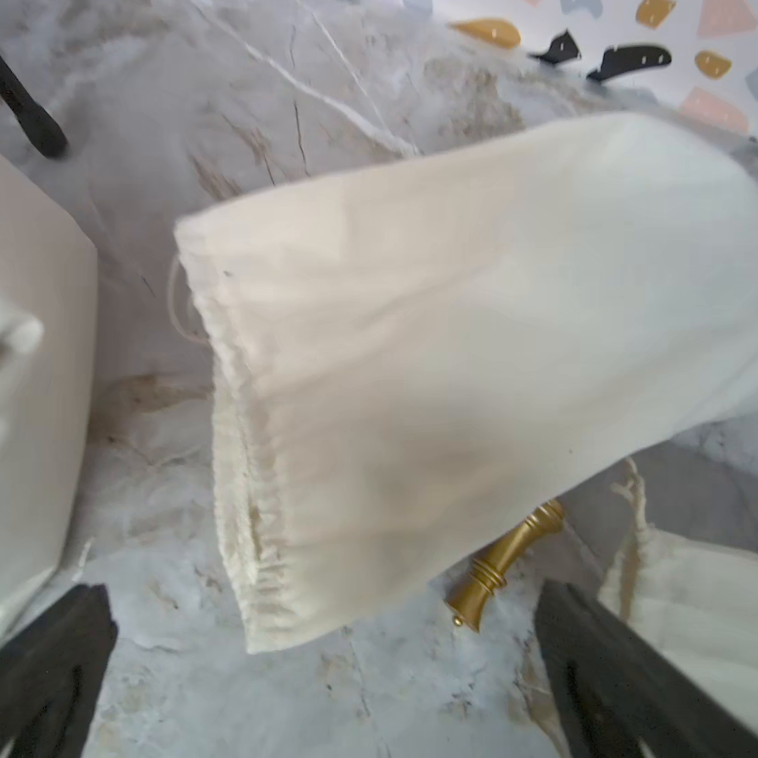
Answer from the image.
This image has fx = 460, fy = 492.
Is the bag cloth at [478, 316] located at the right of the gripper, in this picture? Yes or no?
yes
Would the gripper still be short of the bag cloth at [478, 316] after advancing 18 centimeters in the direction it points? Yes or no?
no
